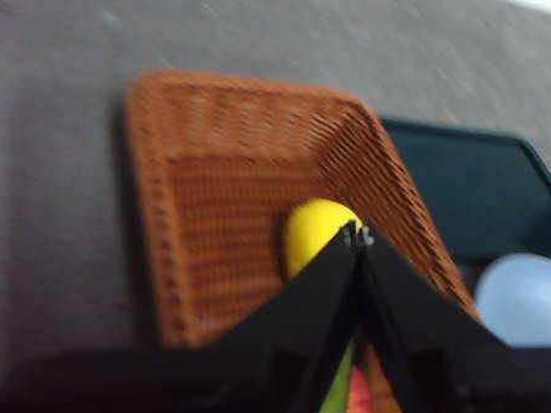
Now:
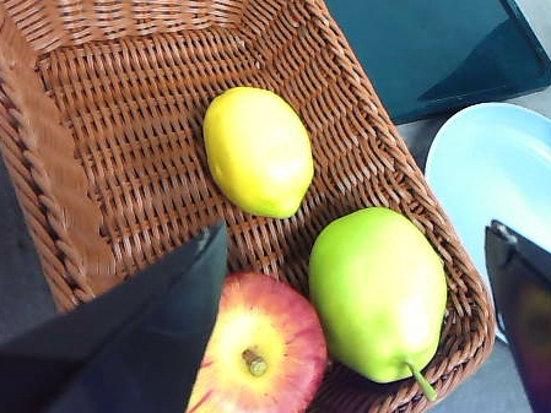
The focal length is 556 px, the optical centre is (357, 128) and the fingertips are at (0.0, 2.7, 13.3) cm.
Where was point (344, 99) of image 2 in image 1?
[405, 226]
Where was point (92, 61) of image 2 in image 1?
[205, 170]
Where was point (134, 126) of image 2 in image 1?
[228, 225]
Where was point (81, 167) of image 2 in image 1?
[185, 249]
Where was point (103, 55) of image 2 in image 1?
[213, 167]
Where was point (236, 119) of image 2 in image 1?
[319, 222]
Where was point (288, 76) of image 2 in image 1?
[357, 204]
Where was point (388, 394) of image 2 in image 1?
out of view
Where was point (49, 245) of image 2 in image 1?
[167, 290]
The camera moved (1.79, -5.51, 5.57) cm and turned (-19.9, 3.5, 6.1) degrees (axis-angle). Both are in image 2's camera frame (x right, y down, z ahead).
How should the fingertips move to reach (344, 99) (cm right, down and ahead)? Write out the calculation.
Match in image 1: (405, 226)
Lens distortion: small
Without the rotation = (405, 226) rotated by (19.9, -3.5, -6.1) degrees = (370, 27)
Parallax in y = 27 - 99 = -72 px
Pixels from centre = 27 - 128 = -101 px
Depth = (focal length * move down - pixels from centre * move ahead) / parallax = (556 * (-5.51) - (-101) * 5.57) / (-72) = (-3063.56 - (-562.57)) / (-72) = -2500.99 / (-72) = 34.7 cm
Right of the camera = (x - centre x) * depth / focal length = (344 - 357) * 34.7 / 556 = -0.8 cm
Down from the camera = (y - centre y) * depth / focal length = (99 - 128) * 34.7 / 556 = -1.8 cm
Offset = (right, down, depth) - fingertips = (-0.8, -1.8, 34.7) - (0.0, 2.7, 13.3) = (-0.8, -4.5, 21.4) cm
Would closing now pinch that exact spot? no
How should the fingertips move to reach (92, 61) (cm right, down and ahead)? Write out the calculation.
Match in image 1: (205, 170)
Lens distortion: small
Without the rotation = (205, 170) rotated by (19.9, -3.5, -6.1) degrees = (157, -9)
Parallax in y = -9 - 61 = -70 px
Pixels from centre = -9 - 128 = -137 px
Depth = (focal length * move down - pixels from centre * move ahead) / parallax = (556 * (-5.51) - (-137) * 5.57) / (-70) = (-3063.56 - (-763.09)) / (-70) = -2300.47 / (-70) = 32.9 cm
Right of the camera = (x - centre x) * depth / focal length = (92 - 357) * 32.9 / 556 = -15.7 cm
Down from the camera = (y - centre y) * depth / focal length = (61 - 128) * 32.9 / 556 = -4.0 cm
Offset = (right, down, depth) - fingertips = (-15.7, -4.0, 32.9) - (0.0, 2.7, 13.3) = (-15.7, -6.7, 19.6) cm
Would closing now pinch that exact spot? no
